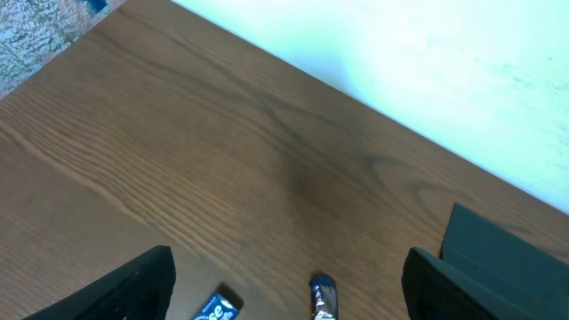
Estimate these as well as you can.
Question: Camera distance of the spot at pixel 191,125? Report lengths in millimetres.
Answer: 451 mm or so.

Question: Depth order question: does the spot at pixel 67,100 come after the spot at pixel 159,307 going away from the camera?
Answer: yes

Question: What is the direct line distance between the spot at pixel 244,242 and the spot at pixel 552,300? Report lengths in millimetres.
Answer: Looks like 458 mm.

